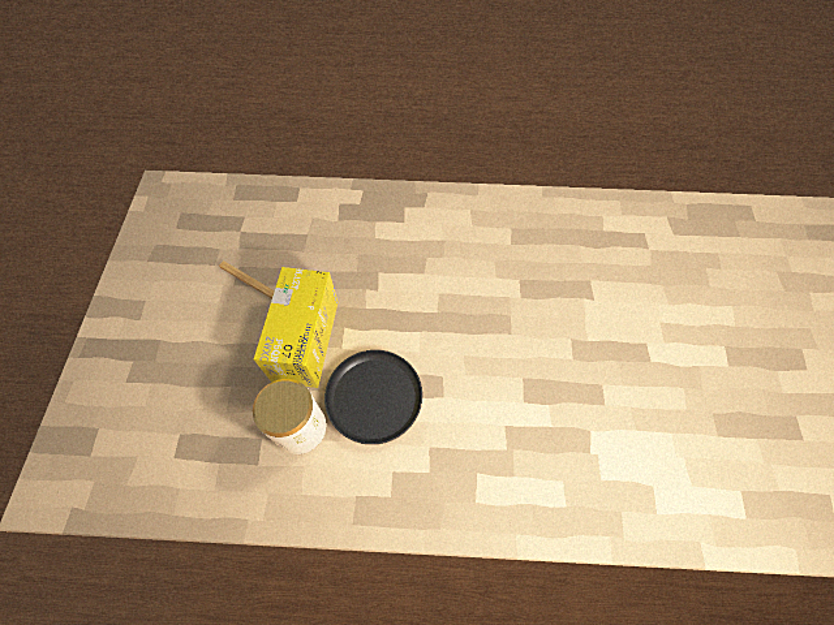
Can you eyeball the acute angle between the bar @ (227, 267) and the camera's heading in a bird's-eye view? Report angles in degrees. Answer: 58
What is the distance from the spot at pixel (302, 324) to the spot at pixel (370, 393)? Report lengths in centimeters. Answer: 14.3
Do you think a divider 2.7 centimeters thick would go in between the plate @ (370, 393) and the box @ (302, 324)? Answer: No.
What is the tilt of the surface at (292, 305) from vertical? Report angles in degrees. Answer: 90
